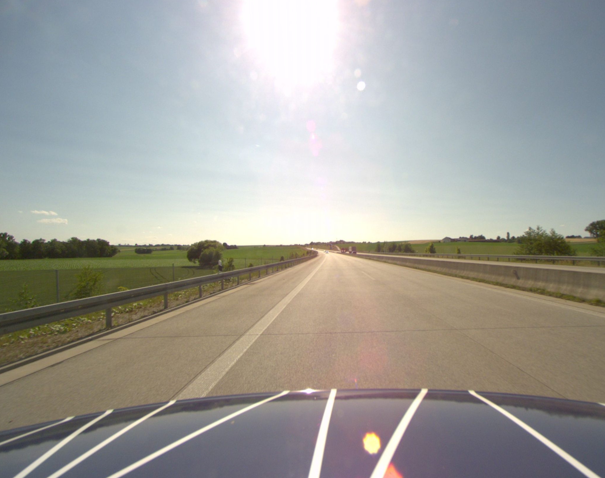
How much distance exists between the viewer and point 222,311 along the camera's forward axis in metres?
8.17

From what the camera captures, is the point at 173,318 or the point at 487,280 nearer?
the point at 173,318

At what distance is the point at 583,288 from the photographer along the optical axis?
6424 millimetres

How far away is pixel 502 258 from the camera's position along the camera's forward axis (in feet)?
92.6

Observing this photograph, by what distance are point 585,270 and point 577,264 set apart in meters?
7.62

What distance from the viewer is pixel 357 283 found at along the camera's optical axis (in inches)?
526

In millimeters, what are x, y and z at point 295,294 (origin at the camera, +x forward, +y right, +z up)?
(10785, -226, -2231)

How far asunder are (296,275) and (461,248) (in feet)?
156

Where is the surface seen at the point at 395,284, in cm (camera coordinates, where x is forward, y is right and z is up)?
(1236, 450, -218)

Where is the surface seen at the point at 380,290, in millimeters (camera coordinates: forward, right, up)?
(10570, 3241, -2117)

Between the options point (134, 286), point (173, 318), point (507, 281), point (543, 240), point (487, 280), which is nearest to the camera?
point (173, 318)

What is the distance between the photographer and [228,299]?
10371 millimetres

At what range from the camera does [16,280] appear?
70.8 metres

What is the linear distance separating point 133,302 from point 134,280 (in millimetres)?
72184

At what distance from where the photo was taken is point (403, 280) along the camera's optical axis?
541 inches

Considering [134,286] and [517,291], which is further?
[134,286]

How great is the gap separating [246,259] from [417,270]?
45.2 feet

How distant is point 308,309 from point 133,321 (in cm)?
461

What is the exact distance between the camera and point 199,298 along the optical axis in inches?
399

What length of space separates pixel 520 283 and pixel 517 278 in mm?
323

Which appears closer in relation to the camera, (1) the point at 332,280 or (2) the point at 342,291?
(2) the point at 342,291

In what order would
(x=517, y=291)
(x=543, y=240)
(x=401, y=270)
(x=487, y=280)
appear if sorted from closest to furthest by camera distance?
(x=517, y=291), (x=487, y=280), (x=401, y=270), (x=543, y=240)

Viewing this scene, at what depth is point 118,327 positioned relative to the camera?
6.82 metres
